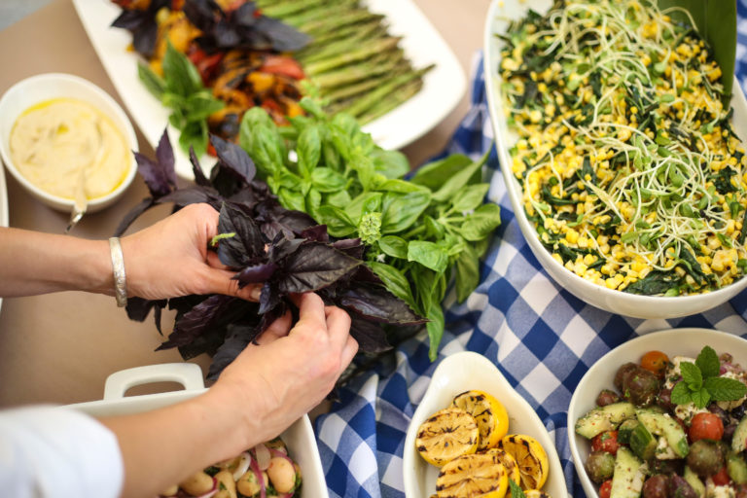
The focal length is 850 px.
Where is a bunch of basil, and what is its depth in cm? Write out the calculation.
Pixel: (381, 203)
Opposite edges: (245, 114), (479, 269)
Apparent span = sqrt((479 - 245)^2 + (269 - 114)^2) = 281 px
Actual span: about 26.7 cm
Distance from the camera = focal length * actual span / apparent span = 850 * 26.7 / 281 = 80.8 cm
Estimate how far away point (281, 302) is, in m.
0.707
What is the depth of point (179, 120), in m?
0.927
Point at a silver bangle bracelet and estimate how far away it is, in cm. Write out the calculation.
Pixel: (119, 272)
Opposite edges: (114, 237), (123, 306)
Apparent span = sqrt((123 - 114)^2 + (306 - 237)^2) = 70 px
Actual span: about 5.7 cm
Distance from the camera = focal length * actual span / apparent span = 850 * 5.7 / 70 = 69.2 cm
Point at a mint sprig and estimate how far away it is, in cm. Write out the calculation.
Pixel: (705, 382)
Opposite edges: (678, 382), (746, 385)
Apparent span = sqrt((746 - 678)^2 + (385 - 382)^2) = 68 px
Actual span: about 5.6 cm
Distance from the camera = focal length * actual span / apparent span = 850 * 5.6 / 68 = 70.0 cm
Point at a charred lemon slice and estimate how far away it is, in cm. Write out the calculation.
Pixel: (446, 436)
Opposite edges: (417, 450), (476, 422)
Apparent span = sqrt((476 - 417)^2 + (450 - 422)^2) = 65 px
Actual span: about 5.5 cm
Distance from the camera = focal length * actual span / apparent span = 850 * 5.5 / 65 = 71.9 cm
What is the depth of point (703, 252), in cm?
73.1
